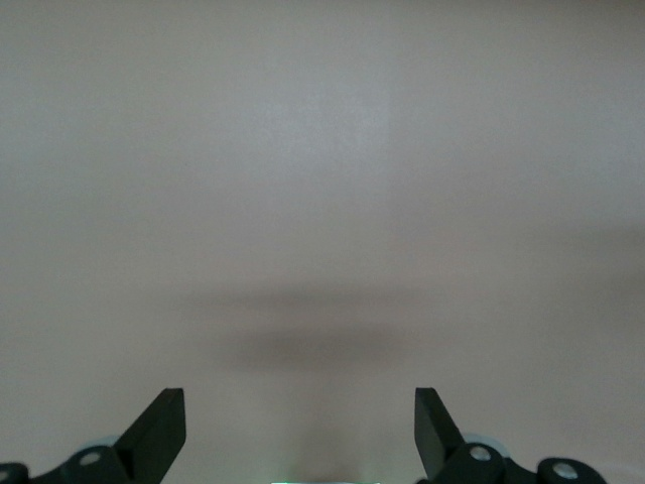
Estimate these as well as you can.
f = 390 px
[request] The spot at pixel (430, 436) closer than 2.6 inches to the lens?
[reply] No
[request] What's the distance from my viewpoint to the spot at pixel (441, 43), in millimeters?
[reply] 593 millimeters.
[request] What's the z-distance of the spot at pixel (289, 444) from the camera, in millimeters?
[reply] Maybe 679 millimeters.
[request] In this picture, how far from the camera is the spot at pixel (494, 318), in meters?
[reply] It's about 0.656 meters away.
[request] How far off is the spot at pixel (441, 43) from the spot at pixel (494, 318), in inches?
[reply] Looks like 17.6 inches.
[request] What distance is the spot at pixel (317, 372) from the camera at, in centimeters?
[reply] Estimated at 66.1 centimeters.
